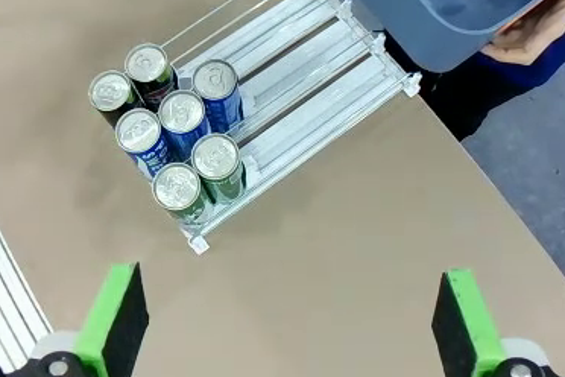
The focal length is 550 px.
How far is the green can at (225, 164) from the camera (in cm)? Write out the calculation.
Physical span ≈ 4.7 cm
Endpoints: (200, 177), (240, 157)
Span in pixels = √((240 − 200)² + (177 − 157)²) = 45 px
Distance = focal length × physical span / span in pixels = 550 × 4.7 / 45 = 57.4 cm
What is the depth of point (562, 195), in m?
1.630
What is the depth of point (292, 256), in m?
0.682
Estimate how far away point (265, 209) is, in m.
0.702
